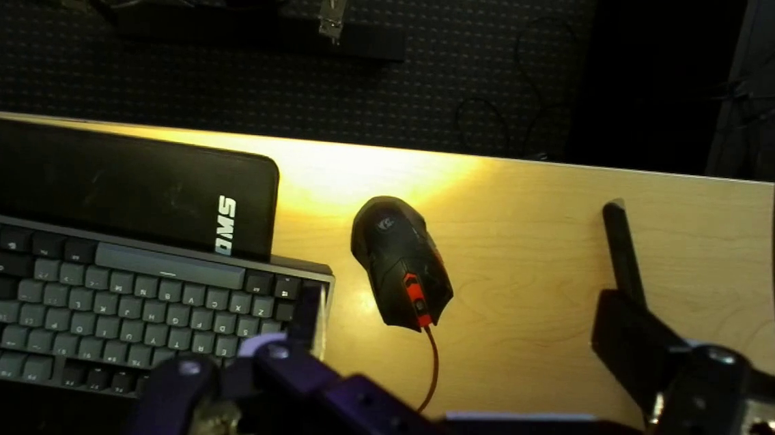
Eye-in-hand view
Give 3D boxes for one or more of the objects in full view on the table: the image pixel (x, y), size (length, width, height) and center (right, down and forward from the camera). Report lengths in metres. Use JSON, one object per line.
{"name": "black computer mouse", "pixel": [411, 286], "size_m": [0.118, 0.064, 0.043], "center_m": [0.011, 0.040, 0.432]}

